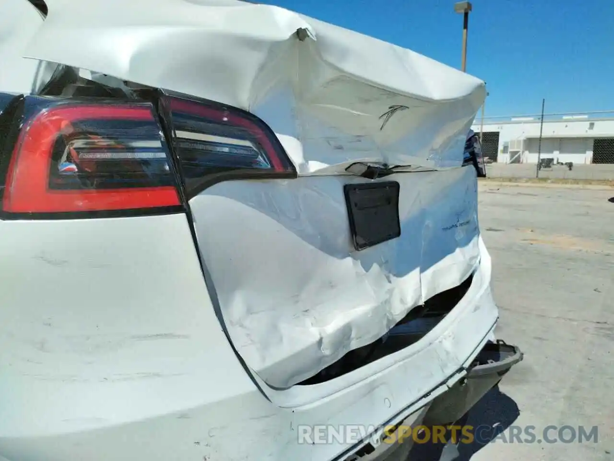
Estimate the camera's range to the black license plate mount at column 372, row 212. I'd estimate 1.67 m.
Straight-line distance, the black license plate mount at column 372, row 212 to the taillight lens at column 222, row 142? Best guess: 0.49 m.
